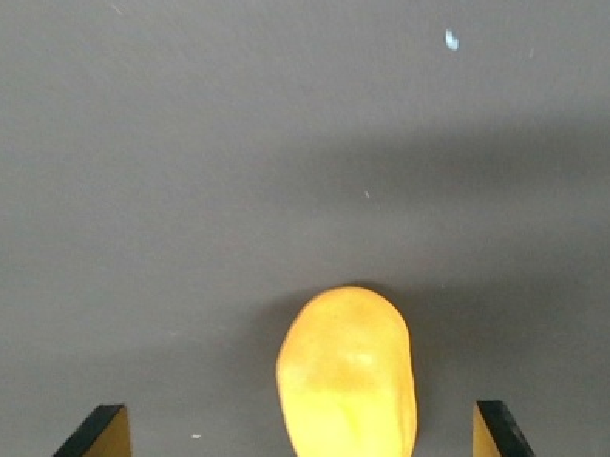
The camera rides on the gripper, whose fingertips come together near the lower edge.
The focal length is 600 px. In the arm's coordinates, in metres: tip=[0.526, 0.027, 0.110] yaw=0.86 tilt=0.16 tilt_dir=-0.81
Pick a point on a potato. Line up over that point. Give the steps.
Potato: pixel (348, 392)
Where the gripper would land: (319, 319)
Gap right in the picture ≈ 0.011 m
Gap up in the picture ≈ -0.024 m
Picture right, in the arm's axes = (cos(yaw), sin(yaw)) = (cos(0.86), sin(0.86)) = (0.652, 0.758)
Picture up, in the arm's axes = (-sin(yaw), cos(yaw)) = (-0.758, 0.652)
Move = gap right × picture right + gap up × picture up = 0.011 × (0.652, 0.758) + (-0.024) × (-0.758, 0.652) = (0.025, -0.007) m
Target = tip + move = (0.526, 0.027) + (0.025, -0.007) = (0.551, 0.020) m
Length of the move = √(0.025² + (-0.007)²) = 0.026 m
Already lined up (within 0.02 m)? 0.026 ≥ 0.02, so no
